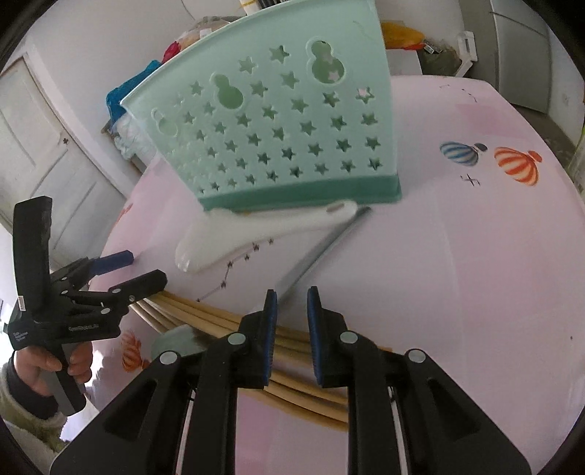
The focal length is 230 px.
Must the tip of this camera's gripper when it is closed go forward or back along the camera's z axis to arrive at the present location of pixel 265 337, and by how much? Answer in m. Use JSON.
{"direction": "back", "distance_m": 0.048}

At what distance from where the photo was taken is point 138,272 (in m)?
0.211

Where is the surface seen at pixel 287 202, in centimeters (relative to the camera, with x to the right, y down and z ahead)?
(-0.2, -3.1, 18.1)

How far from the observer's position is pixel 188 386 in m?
0.063

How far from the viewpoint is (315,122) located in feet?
0.394

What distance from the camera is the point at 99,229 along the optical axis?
4.382 feet

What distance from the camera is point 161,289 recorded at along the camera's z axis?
164mm

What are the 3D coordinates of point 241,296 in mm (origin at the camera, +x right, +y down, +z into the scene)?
(-33, 38, 151)

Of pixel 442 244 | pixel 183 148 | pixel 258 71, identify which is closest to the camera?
pixel 258 71

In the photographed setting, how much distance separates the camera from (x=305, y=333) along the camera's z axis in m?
0.119

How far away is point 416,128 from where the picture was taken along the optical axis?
19.6 cm

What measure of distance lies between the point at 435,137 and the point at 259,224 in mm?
199

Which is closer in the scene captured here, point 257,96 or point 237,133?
point 257,96

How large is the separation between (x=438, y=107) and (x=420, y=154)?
0.420 ft

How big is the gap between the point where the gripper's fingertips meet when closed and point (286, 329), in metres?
0.016

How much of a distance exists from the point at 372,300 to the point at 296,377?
6.1 cm

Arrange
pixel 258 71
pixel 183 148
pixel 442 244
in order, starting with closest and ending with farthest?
pixel 258 71 → pixel 442 244 → pixel 183 148

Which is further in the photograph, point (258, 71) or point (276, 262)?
point (276, 262)

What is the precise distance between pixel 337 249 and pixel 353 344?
0.268ft

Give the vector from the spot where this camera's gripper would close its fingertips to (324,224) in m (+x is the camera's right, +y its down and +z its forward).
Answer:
(0.024, -0.049, 0.033)

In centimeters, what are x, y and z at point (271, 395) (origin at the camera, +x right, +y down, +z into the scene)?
(-1.0, 8.7, 10.5)

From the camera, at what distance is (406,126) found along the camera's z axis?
0.664 feet

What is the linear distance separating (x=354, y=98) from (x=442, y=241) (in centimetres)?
10.4

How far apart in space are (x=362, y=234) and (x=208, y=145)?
12.6 centimetres

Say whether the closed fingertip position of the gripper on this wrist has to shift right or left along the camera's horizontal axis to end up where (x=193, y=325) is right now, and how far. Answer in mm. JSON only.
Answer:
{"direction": "left", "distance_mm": 63}

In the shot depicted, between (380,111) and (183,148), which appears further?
(183,148)

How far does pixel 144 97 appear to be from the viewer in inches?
4.29
